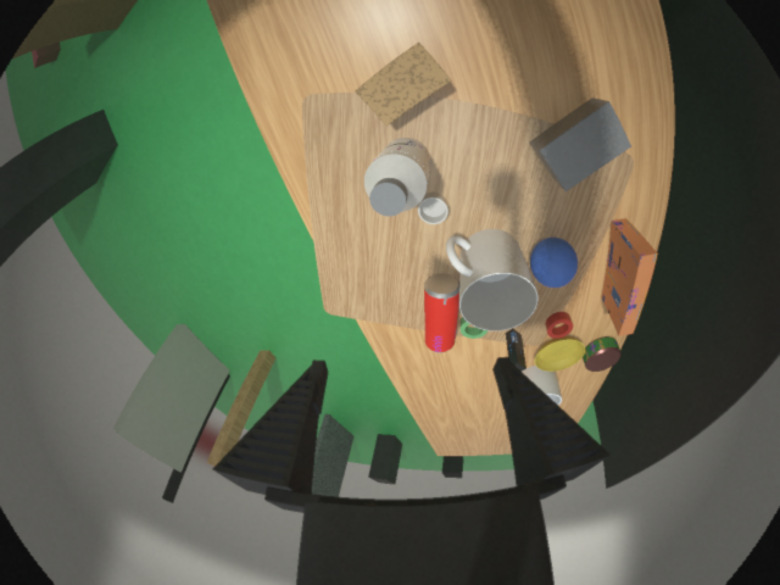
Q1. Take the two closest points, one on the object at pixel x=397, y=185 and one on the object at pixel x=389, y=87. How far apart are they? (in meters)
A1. 0.02

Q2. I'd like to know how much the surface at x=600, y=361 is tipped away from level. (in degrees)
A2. 1

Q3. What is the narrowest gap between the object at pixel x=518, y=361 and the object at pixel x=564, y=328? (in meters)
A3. 0.05

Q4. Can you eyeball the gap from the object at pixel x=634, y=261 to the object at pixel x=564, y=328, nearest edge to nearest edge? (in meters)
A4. 0.07

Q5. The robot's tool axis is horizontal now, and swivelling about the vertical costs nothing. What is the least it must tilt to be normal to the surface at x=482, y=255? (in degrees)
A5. 2

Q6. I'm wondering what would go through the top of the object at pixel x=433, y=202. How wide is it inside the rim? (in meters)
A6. 0.03

